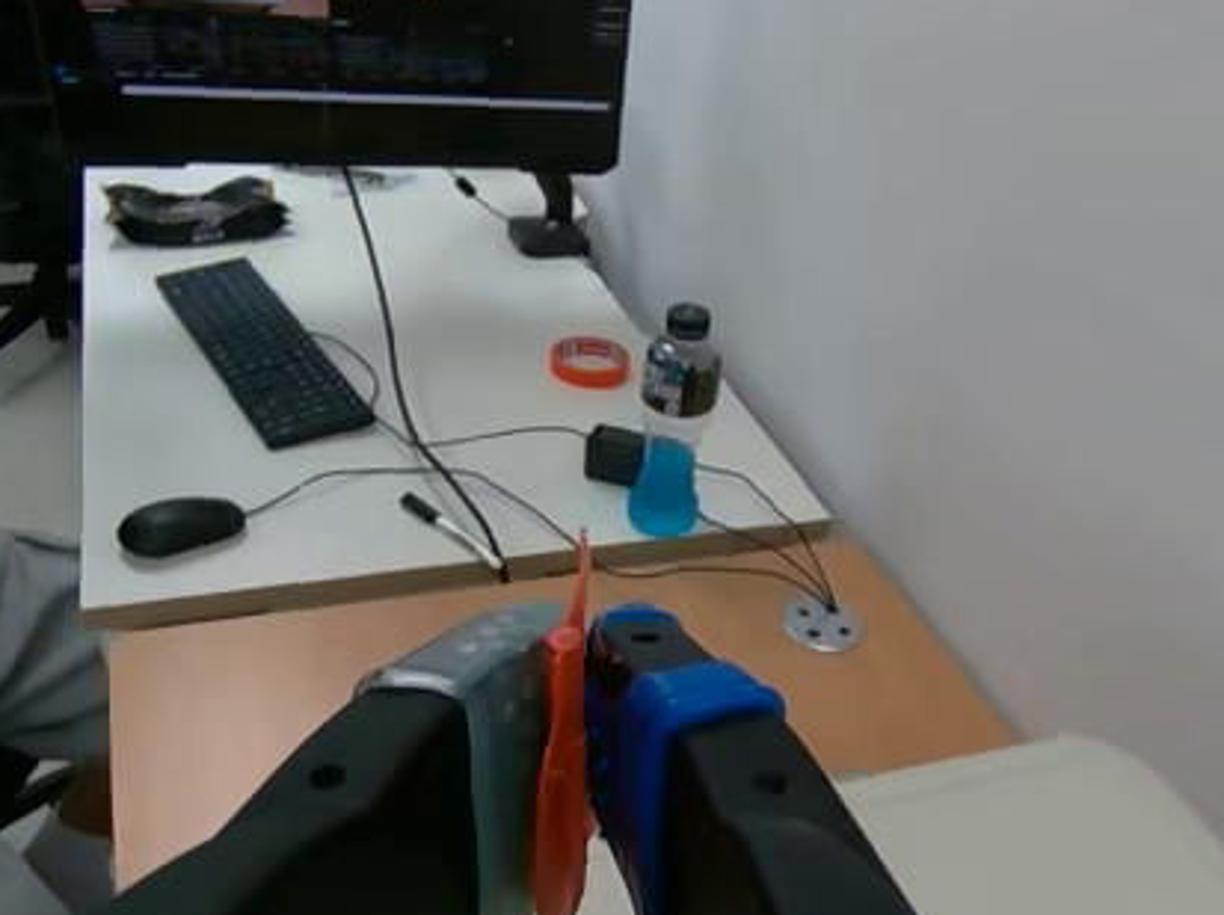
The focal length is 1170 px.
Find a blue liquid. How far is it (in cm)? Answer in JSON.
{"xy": [662, 507], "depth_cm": 113.2}
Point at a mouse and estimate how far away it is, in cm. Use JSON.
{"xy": [176, 525], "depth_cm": 100.7}
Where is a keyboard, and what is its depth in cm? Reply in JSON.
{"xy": [285, 389], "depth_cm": 121.3}
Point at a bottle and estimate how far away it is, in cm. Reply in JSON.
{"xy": [683, 362], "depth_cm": 101.0}
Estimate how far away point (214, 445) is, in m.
1.141
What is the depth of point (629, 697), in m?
0.109
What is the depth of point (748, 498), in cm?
119.2
